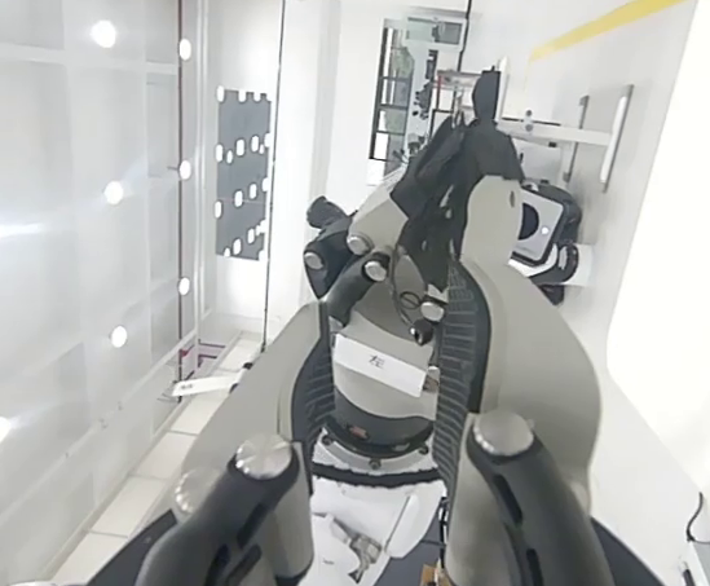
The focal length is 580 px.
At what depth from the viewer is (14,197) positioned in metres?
5.301

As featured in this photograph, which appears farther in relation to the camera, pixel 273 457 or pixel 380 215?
pixel 380 215

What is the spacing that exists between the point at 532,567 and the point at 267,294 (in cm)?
826.3

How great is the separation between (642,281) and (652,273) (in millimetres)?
22

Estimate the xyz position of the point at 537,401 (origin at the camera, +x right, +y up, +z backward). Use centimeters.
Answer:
(3.0, -1.8, -9.4)

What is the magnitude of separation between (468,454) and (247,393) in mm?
39

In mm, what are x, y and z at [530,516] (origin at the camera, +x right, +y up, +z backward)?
(24, -30, -75)

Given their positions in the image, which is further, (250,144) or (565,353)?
(250,144)

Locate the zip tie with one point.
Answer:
(454,163)

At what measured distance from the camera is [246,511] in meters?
0.079

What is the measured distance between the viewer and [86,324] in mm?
6286

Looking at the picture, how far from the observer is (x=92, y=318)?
252.25 inches

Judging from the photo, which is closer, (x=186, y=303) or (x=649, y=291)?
(x=649, y=291)

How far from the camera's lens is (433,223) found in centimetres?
17.1

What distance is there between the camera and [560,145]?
3428 millimetres

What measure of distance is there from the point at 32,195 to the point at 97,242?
3.112 feet

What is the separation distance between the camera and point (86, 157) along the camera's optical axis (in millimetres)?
6052

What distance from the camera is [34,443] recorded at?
18.963ft
